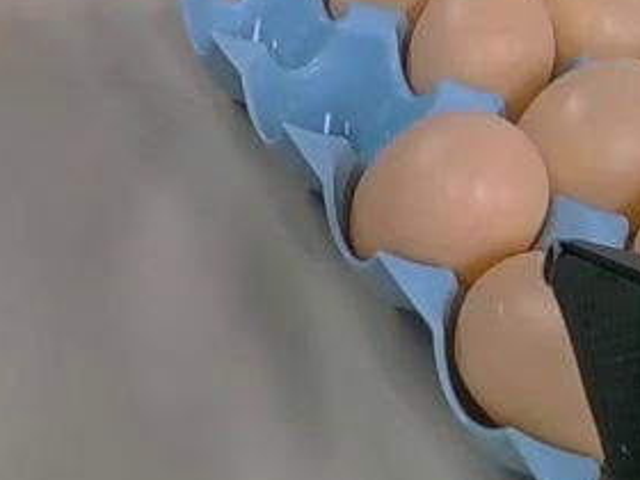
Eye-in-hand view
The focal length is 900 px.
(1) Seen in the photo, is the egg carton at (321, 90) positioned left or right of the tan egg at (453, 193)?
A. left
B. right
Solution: A
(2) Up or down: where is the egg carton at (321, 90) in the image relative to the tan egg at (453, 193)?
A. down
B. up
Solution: B
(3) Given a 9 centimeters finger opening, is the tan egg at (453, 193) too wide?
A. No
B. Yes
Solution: A
